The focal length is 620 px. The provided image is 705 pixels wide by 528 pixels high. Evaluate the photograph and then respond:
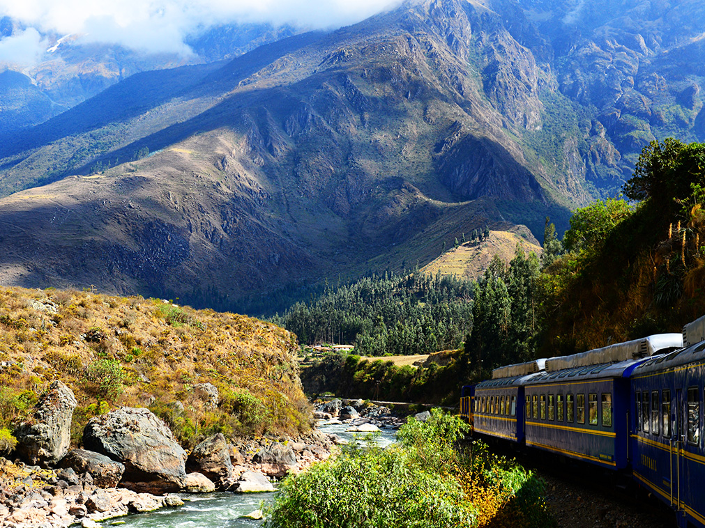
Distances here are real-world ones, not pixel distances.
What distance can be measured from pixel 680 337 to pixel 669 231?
2059 centimetres

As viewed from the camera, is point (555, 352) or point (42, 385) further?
point (555, 352)

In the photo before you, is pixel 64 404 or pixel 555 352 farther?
pixel 555 352

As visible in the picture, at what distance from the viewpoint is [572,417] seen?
2109cm

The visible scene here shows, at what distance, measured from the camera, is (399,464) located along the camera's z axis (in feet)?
53.5

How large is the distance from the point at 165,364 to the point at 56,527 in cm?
2316

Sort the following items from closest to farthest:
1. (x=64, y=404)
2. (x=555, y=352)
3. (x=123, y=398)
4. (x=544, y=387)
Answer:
(x=544, y=387), (x=64, y=404), (x=123, y=398), (x=555, y=352)

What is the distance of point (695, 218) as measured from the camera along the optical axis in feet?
111

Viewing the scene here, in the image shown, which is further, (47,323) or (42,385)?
(47,323)

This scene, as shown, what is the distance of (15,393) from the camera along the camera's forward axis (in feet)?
111

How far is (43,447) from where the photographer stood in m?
31.7

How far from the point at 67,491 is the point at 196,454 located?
31.2ft

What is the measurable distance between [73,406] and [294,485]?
78.1ft

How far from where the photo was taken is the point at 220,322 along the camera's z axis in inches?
2459

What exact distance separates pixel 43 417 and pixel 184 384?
14919mm

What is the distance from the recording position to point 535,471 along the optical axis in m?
21.1

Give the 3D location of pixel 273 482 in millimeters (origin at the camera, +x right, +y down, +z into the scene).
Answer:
(-5059, 14036, 39688)

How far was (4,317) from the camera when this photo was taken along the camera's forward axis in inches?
1651

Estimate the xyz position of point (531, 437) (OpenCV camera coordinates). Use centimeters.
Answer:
(776, 750, 2675)

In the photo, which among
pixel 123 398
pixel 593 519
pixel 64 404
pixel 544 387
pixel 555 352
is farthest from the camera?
pixel 555 352

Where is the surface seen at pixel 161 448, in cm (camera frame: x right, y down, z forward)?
(-1112, 1077, 3597)

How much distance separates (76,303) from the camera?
4866 centimetres

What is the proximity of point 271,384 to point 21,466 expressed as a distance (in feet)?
96.2
